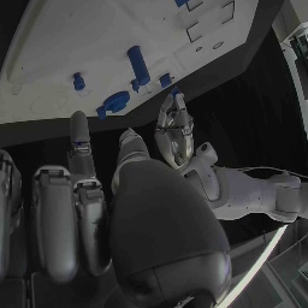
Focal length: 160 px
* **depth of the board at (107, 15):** 11.6 cm.
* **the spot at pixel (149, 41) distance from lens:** 18.4 cm.
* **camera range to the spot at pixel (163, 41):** 21.5 cm.
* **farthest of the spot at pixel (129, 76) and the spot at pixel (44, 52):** The spot at pixel (129, 76).
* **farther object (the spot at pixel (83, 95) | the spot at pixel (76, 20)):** The spot at pixel (83, 95).
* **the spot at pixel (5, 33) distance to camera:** 8.3 cm.
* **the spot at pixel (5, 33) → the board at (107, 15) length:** 9.2 cm.
